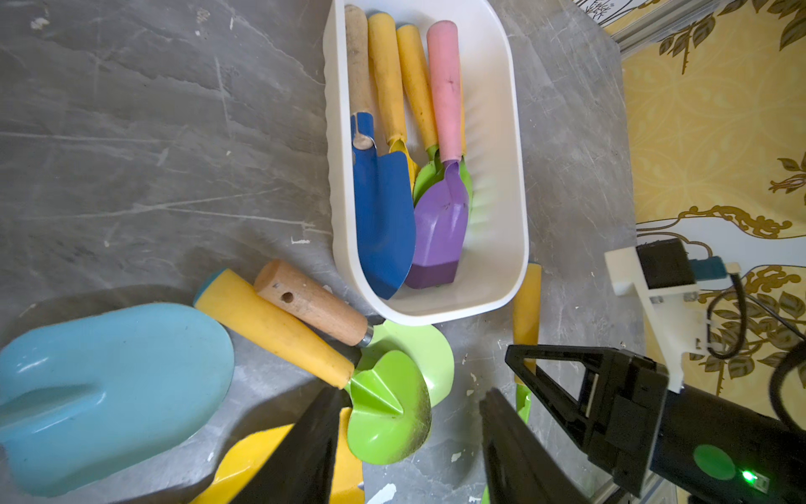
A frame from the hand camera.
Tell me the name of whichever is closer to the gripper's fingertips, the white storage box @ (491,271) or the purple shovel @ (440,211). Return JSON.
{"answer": "purple shovel"}

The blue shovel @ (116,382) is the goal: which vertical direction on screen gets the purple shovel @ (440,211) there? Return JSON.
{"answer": "down"}

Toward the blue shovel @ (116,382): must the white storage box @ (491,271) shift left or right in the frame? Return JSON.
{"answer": "left"}

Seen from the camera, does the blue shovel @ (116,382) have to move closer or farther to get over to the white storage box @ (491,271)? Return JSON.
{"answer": "farther"}

